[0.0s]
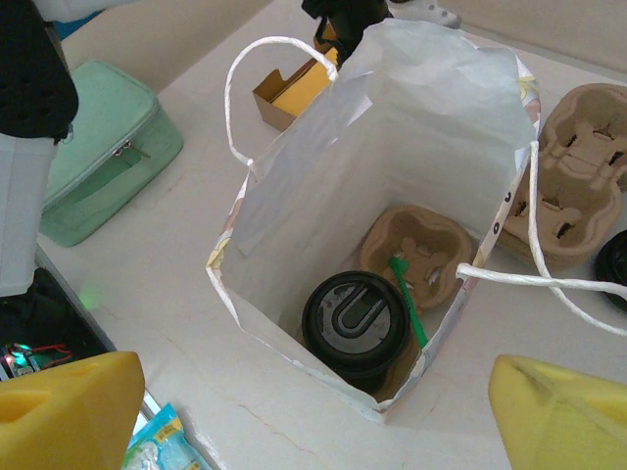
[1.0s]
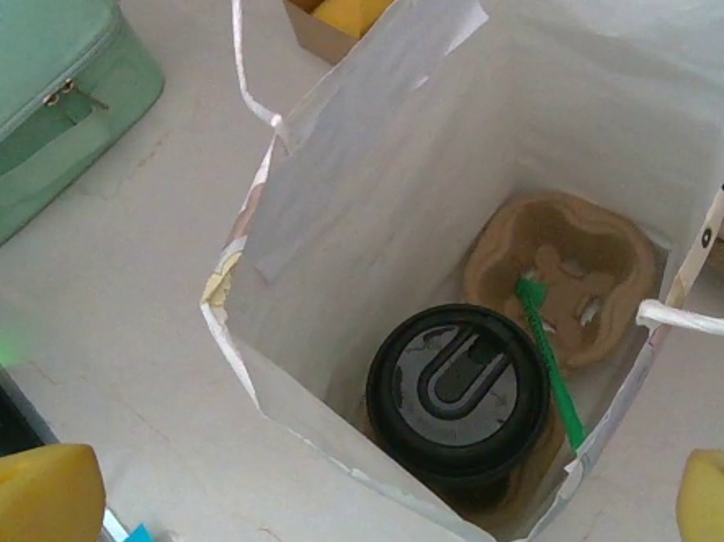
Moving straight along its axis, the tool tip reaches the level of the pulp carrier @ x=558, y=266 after 32.5 cm.
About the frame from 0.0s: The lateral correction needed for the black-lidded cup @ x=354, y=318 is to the right.
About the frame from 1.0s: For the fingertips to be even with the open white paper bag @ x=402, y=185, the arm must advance 21.9 cm.
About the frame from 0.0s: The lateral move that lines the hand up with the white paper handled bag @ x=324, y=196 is 0.7 cm to the right.
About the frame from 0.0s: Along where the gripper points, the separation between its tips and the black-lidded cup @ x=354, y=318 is 17.8 cm.
